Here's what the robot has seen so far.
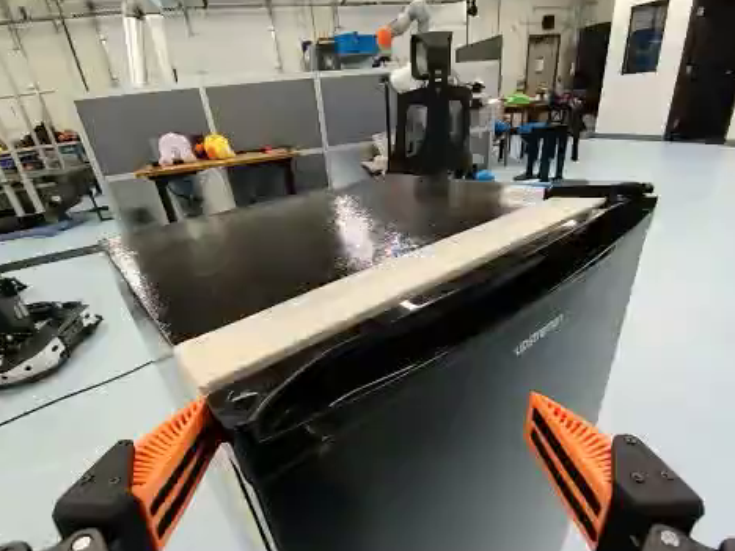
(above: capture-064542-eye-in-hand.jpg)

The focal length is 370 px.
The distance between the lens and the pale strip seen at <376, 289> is 245mm.
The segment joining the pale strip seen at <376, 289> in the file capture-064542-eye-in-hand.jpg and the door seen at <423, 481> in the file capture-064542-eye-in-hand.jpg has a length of 134mm.
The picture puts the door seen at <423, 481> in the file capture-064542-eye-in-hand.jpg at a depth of 239mm.
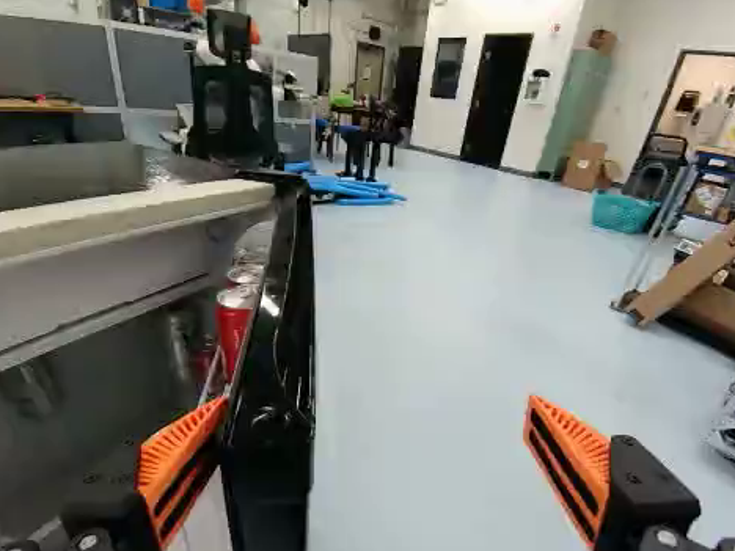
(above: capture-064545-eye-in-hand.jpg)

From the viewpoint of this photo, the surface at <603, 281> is 2606mm away.
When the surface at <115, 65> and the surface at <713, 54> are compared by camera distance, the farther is the surface at <713, 54>.
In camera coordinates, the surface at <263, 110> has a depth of 1996mm.
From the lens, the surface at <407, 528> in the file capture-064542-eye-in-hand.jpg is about 243mm away.
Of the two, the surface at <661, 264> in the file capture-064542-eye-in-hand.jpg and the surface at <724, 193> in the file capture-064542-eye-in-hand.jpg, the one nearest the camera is the surface at <661, 264> in the file capture-064542-eye-in-hand.jpg.
